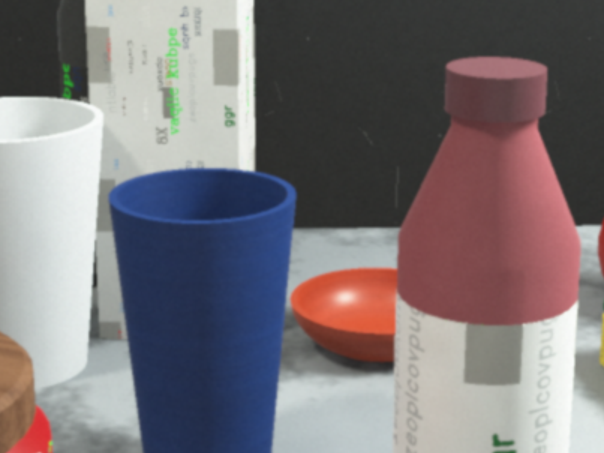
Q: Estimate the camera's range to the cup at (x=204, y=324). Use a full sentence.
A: The distance between the lens and the cup at (x=204, y=324) is 493 mm.
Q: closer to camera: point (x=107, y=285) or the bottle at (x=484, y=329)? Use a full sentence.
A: Between point (x=107, y=285) and the bottle at (x=484, y=329), the one more in the foreground is the bottle at (x=484, y=329).
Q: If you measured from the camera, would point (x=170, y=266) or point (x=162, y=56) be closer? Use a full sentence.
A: Between point (x=170, y=266) and point (x=162, y=56), the one that comes first in depth is point (x=170, y=266).
